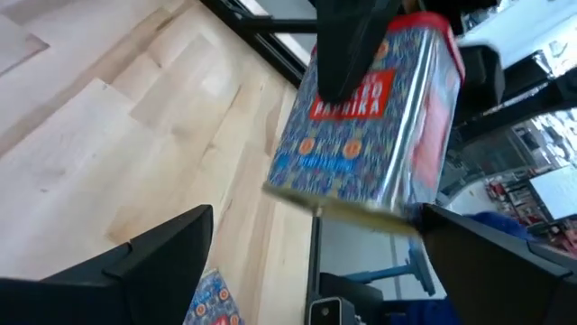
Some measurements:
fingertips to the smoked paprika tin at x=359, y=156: 2.7 centimetres
